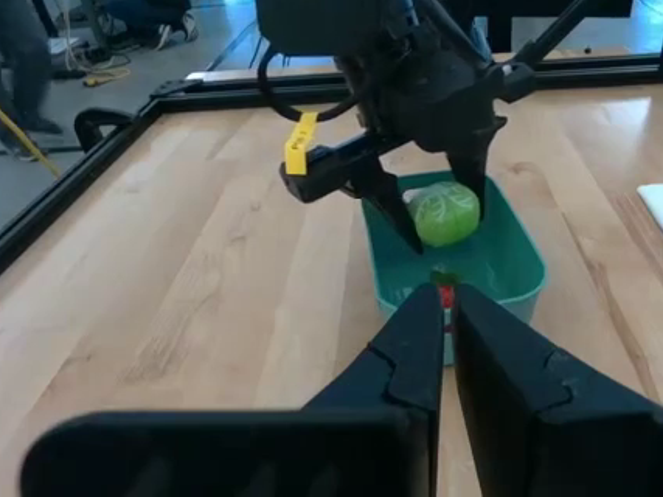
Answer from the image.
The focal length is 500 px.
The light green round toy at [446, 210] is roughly 4.6 centimeters across.
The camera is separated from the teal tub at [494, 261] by 37.4 centimeters.
